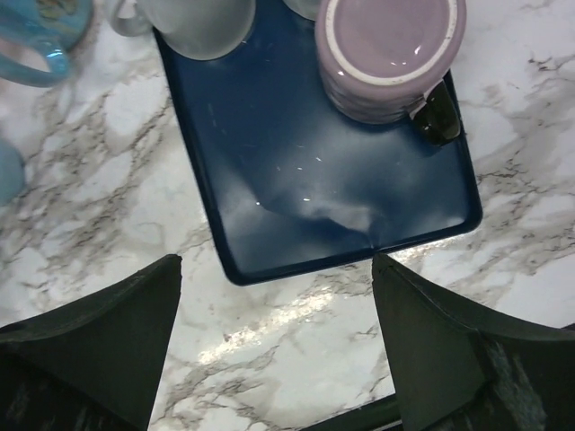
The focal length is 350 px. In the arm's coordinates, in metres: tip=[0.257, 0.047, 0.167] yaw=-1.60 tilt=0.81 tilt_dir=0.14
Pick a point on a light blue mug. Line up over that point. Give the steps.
Light blue mug: at (47, 26)
Spot straight below the gripper: (314, 226)
Gap right in the picture: about -0.204 m
Gap up in the picture: about 0.161 m
Picture right, in the arm's axes = (cos(yaw), sin(yaw)) = (cos(-1.60), sin(-1.60)) = (-0.029, -1.000)
Picture up, in the arm's axes = (-sin(yaw), cos(yaw)) = (1.000, -0.029)
Move = gap right * picture right + gap up * picture up = -0.204 * (-0.029, -1.000) + 0.161 * (1.000, -0.029) = (0.167, 0.199) m
New position = tip + move = (0.257, 0.047) + (0.167, 0.199) = (0.424, 0.246) m
Length of the move = sqrt(0.167^2 + 0.199^2) = 0.260 m
Lined up before the move (within 0.02 m)? 0.260 >= 0.02, so no
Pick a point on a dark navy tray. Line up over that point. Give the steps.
Dark navy tray: at (308, 189)
Spot straight below the gripper: (314, 226)
Gap right in the picture: about -0.004 m
Gap up in the picture: about 0.031 m
Picture right, in the arm's axes = (cos(yaw), sin(yaw)) = (cos(-1.60), sin(-1.60)) = (-0.029, -1.000)
Picture up, in the arm's axes = (-sin(yaw), cos(yaw)) = (1.000, -0.029)
Move = gap right * picture right + gap up * picture up = -0.004 * (-0.029, -1.000) + 0.031 * (1.000, -0.029) = (0.031, 0.003) m
New position = tip + move = (0.257, 0.047) + (0.031, 0.003) = (0.288, 0.050) m
Length of the move = sqrt(0.031^2 + 0.003^2) = 0.031 m
Lined up before the move (within 0.02 m)? 0.031 >= 0.02, so no
